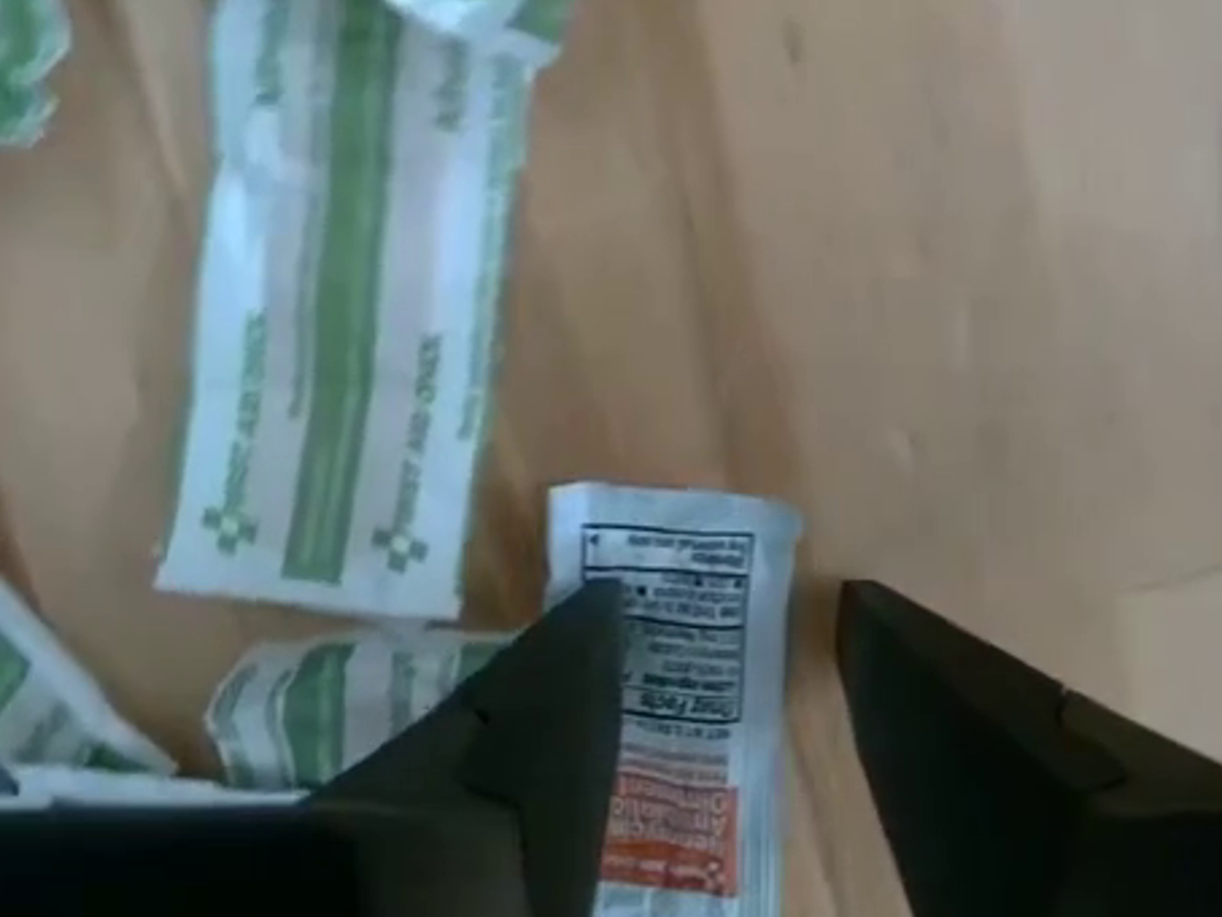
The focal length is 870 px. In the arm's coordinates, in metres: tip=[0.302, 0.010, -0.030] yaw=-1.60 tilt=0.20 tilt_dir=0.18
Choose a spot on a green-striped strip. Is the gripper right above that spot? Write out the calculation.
Green-striped strip: pixel (316, 686)
Spot straight below the gripper: (746, 608)
Offset right in the picture ≈ -0.045 m
Offset up in the picture ≈ -0.002 m
Picture right, in the arm's axes = (cos(yaw), sin(yaw)) = (cos(-1.60), sin(-1.60)) = (-0.029, -1.000)
Picture up, in the arm's axes = (-sin(yaw), cos(yaw)) = (1.000, -0.029)
Move = offset right × picture right + offset up × picture up = -0.045 × (-0.029, -1.000) + (-0.002) × (1.000, -0.029) = (-0.001, 0.045) m
Target = tip + move = (0.302, 0.010) + (-0.001, 0.045) = (0.301, 0.055) m
Length of the move = √((-0.001)² + 0.045²) = 0.045 m
Lined up (within 0.02 m)? 0.045 ≥ 0.02, so no
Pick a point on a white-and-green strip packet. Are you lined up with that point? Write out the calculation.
White-and-green strip packet: pixel (424, 160)
Spot straight below the gripper: (746, 608)
Offset right in the picture ≈ -0.033 m
Offset up in the picture ≈ 0.051 m
Picture right, in the arm's axes = (cos(yaw), sin(yaw)) = (cos(-1.60), sin(-1.60)) = (-0.029, -1.000)
Picture up, in the arm's axes = (-sin(yaw), cos(yaw)) = (1.000, -0.029)
Move = offset right × picture right + offset up × picture up = -0.033 × (-0.029, -1.000) + 0.051 × (1.000, -0.029) = (0.052, 0.032) m
Target = tip + move = (0.302, 0.010) + (0.052, 0.032) = (0.354, 0.042) m
Length of the move = √(0.052² + 0.032²) = 0.061 m
Lined up (within 0.02 m)? 0.061 ≥ 0.02, so no
